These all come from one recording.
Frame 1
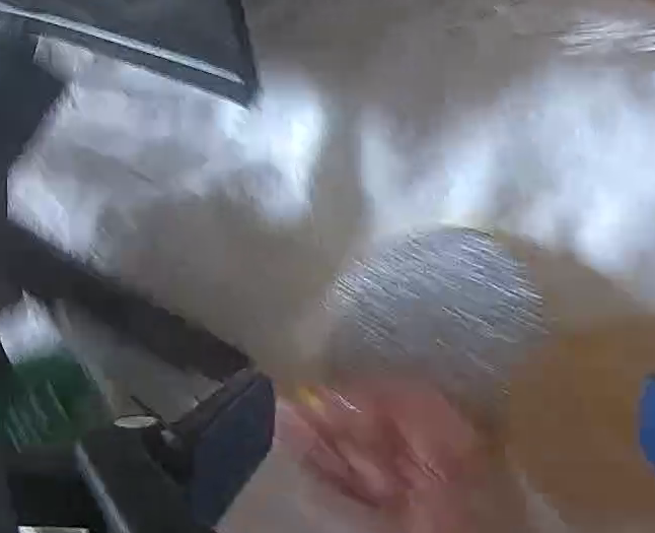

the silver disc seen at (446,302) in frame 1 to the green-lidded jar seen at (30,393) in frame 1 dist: 19.6 cm
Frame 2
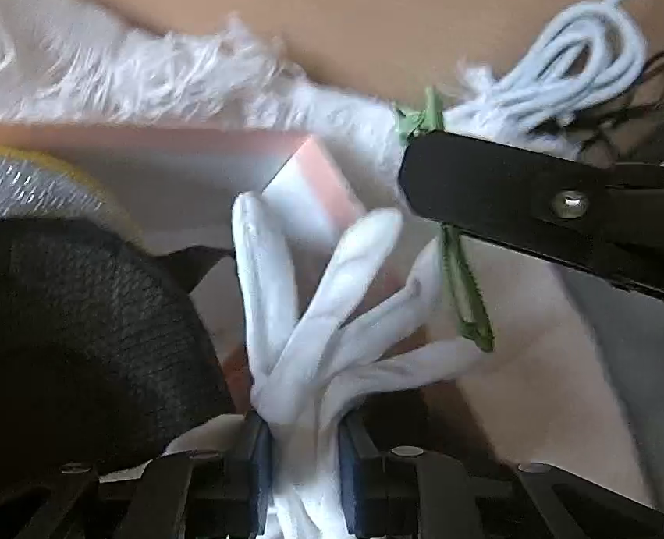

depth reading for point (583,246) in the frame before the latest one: 33.6 cm
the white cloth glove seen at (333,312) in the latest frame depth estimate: 15.5 cm
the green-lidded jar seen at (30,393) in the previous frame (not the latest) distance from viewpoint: 29.2 cm
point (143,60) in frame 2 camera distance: 20.5 cm
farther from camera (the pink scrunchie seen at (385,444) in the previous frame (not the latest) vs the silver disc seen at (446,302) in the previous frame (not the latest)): the silver disc
